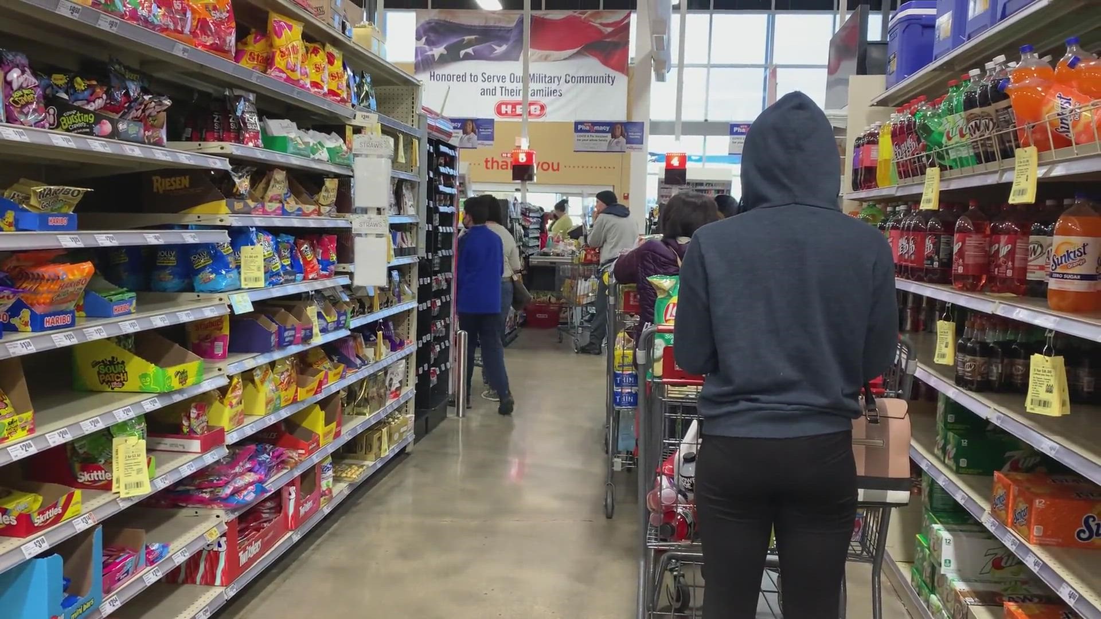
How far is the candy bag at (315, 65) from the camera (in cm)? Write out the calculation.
Edges: (316, 42), (316, 94)
Actual span ≈ 24.5 cm
Span in the image = 94 − 42 = 52 px
Focal length ≈ 790 px
Distance = focal length × actual span / span in the image = 790 × 24.5 / 52 = 372.2 cm
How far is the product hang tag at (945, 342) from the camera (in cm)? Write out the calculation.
Edges: (947, 320), (943, 365)
Actual span ≈ 17.9 cm
Span in the image = √((947 − 943)² + (365 − 320)²) = 45 px
Distance = focal length × actual span / span in the image = 790 × 17.9 / 45 = 314.2 cm
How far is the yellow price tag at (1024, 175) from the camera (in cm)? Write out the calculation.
Edges: (1026, 147), (1021, 204)
Actual span ≈ 17.0 cm
Span in the image = √((1026 − 1021)² + (204 − 147)²) = 57 px
Distance = focal length × actual span / span in the image = 790 × 17.0 / 57 = 235.6 cm
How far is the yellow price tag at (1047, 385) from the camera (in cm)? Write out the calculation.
Edges: (1047, 355), (1047, 416)
Actual span ≈ 17.3 cm
Span in the image = 416 − 355 = 61 px
Distance = focal length × actual span / span in the image = 790 × 17.3 / 61 = 224.0 cm
